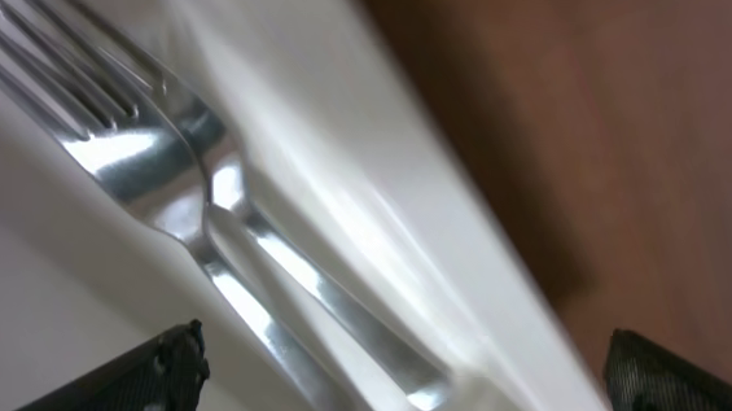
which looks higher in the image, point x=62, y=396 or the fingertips The fingertips.
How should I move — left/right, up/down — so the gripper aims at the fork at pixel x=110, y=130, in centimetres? Left 8.2 centimetres; up 3.9 centimetres.
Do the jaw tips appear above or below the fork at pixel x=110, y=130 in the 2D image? Below.
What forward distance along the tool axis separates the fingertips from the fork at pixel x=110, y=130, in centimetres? 4.2 centimetres.
